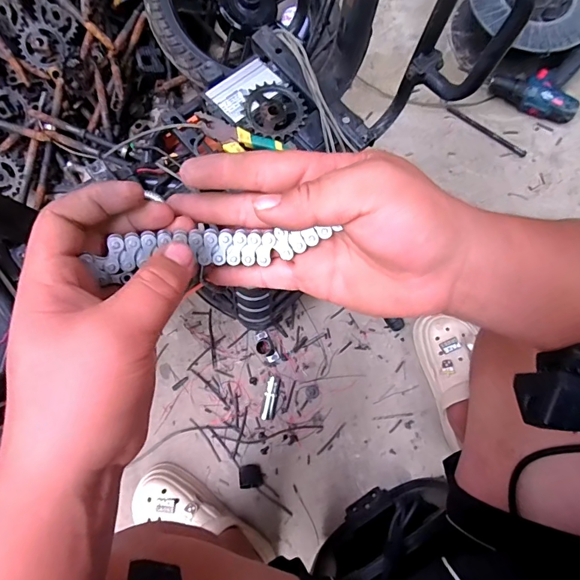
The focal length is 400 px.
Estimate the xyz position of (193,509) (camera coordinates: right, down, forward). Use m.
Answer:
(-0.161, 0.366, 0.665)

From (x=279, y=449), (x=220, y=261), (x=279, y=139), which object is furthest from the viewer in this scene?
(x=279, y=449)

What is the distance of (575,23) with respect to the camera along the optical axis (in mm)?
830

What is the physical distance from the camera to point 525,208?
0.889 metres

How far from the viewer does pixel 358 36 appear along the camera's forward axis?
513mm

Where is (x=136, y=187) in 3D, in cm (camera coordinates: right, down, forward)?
(-8.1, -5.4, 21.1)

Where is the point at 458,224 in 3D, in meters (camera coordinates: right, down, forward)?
(0.082, -0.032, 0.195)

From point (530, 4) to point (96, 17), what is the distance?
0.834 metres

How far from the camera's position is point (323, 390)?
2.555ft

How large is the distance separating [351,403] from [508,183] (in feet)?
1.968

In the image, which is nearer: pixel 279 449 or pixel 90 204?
pixel 90 204

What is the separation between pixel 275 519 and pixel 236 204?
2.237 ft

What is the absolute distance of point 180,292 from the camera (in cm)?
19.1

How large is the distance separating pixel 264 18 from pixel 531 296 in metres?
0.885

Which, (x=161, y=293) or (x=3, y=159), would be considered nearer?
(x=161, y=293)

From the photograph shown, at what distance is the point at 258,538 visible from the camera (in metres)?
0.719

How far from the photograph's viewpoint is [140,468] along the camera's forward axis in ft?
2.504

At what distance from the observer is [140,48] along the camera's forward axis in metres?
0.860

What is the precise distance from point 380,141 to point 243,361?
1.894ft

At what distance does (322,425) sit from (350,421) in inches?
2.16

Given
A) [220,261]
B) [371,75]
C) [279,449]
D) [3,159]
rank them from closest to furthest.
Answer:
[220,261] → [279,449] → [3,159] → [371,75]

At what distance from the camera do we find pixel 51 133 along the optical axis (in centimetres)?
81.7

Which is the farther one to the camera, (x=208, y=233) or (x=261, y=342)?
(x=261, y=342)
